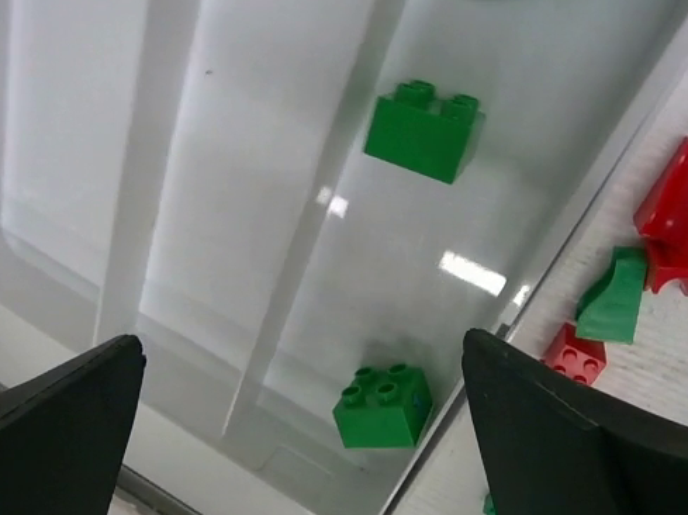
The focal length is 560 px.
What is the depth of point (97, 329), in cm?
29.0
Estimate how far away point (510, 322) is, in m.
0.192
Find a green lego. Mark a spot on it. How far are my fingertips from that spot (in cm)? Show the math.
Where the fingertips would meet: at (301, 344), depth ~ 14.9 cm
Green lego: at (419, 134), depth ~ 17.4 cm
Forward = object depth - fingertip depth = 17.4 - 14.9 = 2.5 cm
Right of the fingertips ~ 3.6 cm
Down from the fingertips ~ -6.3 cm
Straight-line distance = sqrt(forward**2 + right**2 + down**2) = sqrt(2.5**2 + 3.6**2 + (-6.3)**2) = 7.7 cm
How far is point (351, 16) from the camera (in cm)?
20.1
